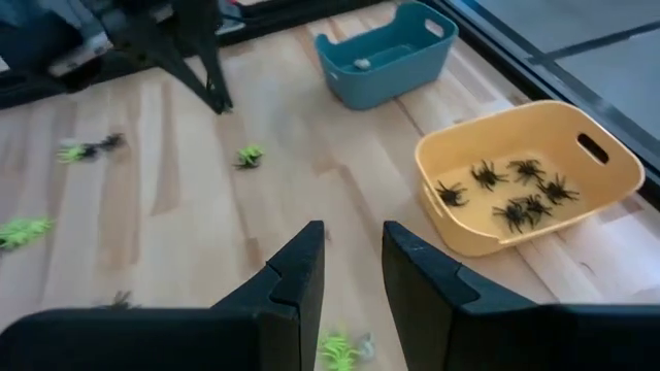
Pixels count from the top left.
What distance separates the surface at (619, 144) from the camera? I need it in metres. 0.26
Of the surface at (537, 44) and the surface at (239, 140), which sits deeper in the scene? surface at (537, 44)
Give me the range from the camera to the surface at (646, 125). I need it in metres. 1.40
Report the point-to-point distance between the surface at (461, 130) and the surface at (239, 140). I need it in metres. 0.24
